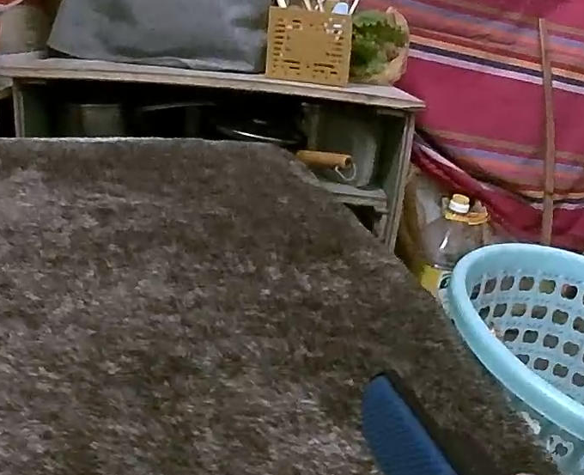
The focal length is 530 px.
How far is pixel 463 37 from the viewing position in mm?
1273

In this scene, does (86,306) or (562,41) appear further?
(562,41)

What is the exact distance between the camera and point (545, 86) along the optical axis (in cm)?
133.5

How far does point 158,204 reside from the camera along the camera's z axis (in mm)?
433

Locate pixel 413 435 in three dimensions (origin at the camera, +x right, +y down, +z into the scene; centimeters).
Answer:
(2.5, 3.7, 9.5)

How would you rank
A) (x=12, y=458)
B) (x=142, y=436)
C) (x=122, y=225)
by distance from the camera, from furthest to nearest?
1. (x=122, y=225)
2. (x=142, y=436)
3. (x=12, y=458)

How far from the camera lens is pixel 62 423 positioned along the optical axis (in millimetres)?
193

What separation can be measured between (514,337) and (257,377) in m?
0.302

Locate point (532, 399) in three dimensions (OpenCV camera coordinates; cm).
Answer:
(12.7, 8.0, 24.2)

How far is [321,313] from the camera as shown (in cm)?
30.5

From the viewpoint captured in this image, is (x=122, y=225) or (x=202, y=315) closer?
(x=202, y=315)

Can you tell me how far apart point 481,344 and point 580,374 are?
23.9 centimetres

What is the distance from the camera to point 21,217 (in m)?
0.374

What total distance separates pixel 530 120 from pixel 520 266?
1114 millimetres

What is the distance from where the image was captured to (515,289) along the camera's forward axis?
0.430 meters

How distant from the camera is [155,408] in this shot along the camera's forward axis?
0.213m

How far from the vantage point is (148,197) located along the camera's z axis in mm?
445

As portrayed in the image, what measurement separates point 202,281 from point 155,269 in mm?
32

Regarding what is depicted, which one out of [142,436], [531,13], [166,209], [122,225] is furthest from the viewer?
[531,13]

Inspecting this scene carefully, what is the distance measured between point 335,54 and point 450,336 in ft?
2.385

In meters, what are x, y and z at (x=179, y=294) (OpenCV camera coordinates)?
(-0.066, 0.033, 0.305)

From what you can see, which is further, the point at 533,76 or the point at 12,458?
the point at 533,76

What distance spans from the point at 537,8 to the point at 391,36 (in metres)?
0.542
